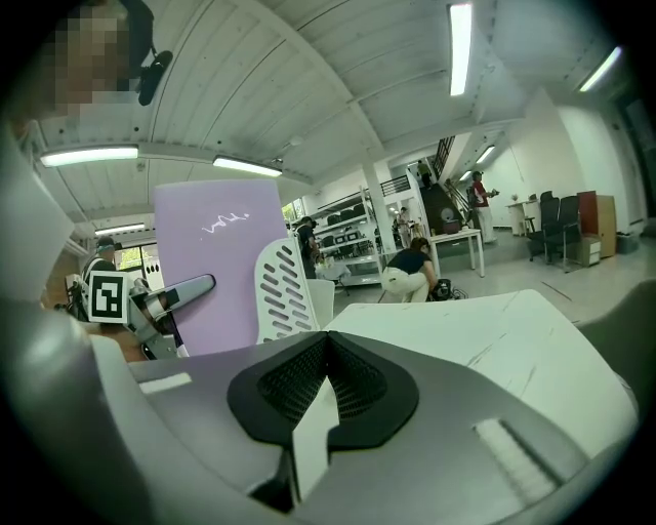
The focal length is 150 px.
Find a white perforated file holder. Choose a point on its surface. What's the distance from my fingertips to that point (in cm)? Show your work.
Where the fingertips would meet: pixel (318, 329), depth ~ 10.7 cm
White perforated file holder: pixel (285, 296), depth ~ 28.4 cm
Ahead = object depth - fingertip depth = 28.4 - 10.7 = 17.7 cm
Right of the fingertips ~ -7.3 cm
Down from the fingertips ~ 2.3 cm
Total distance = sqrt(ahead**2 + right**2 + down**2) = sqrt(17.7**2 + (-7.3)**2 + 2.3**2) = 19.3 cm
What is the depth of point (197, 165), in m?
1.88
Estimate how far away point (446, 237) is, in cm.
208.7
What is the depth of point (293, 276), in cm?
30.5
